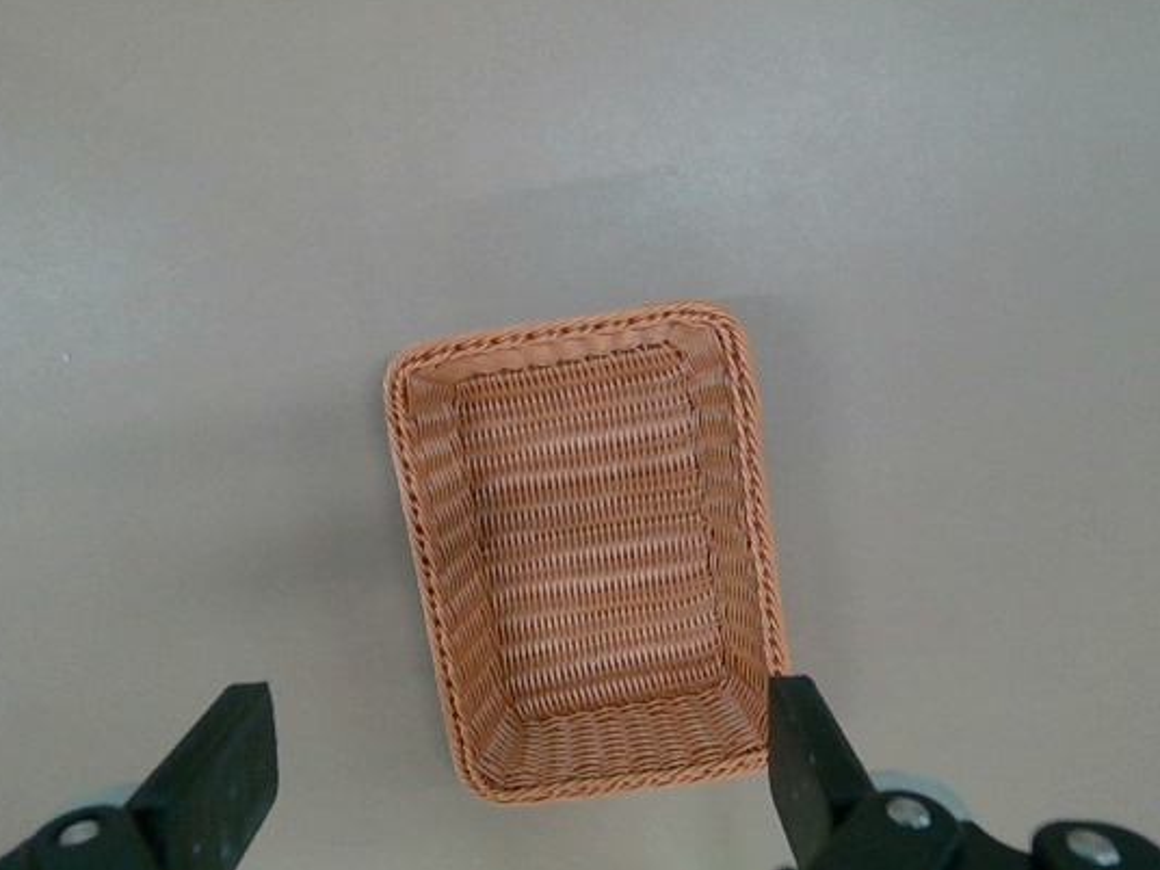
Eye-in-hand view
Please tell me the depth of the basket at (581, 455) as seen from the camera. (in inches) 24.3
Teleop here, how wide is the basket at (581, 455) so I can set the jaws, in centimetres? 24.3
